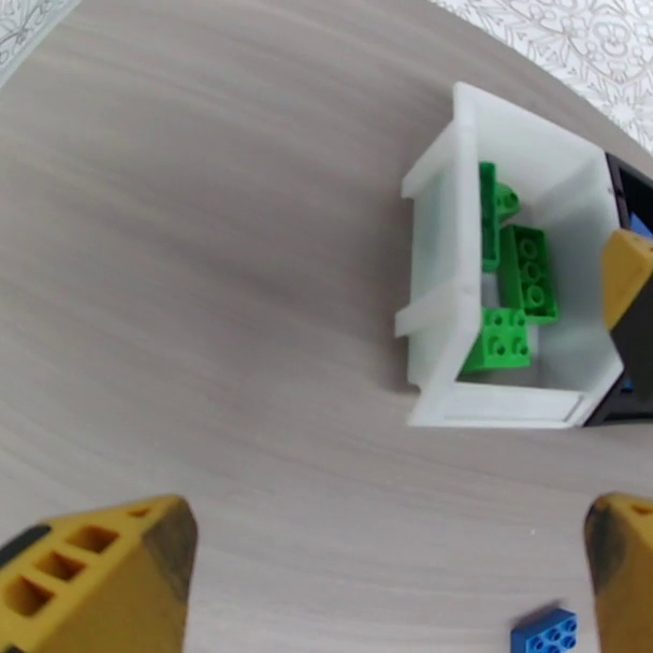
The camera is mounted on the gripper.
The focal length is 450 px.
To keep clear of the blue brick located at 550,634, which way should the gripper head, right or left, from the camera's view?
A. left
B. right
A
After a quarter turn to the right, which edge would the green brick located at 526,289 be closer to, the bottom or top?
A. bottom
B. top
A
Cropping away the upper part of the picture bit by bit, which of the green brick located at 526,289 or the blue brick located at 550,634 is the last to remain?
A. the green brick
B. the blue brick
B
A puck slides from the blue brick located at 550,634 horizontally toward the right border of the image. Will it go over the image's central vertical line?
A. no
B. yes
A
Rotating the image by a full turn, which half holds the green brick located at 526,289, left or right?
A. left
B. right
B
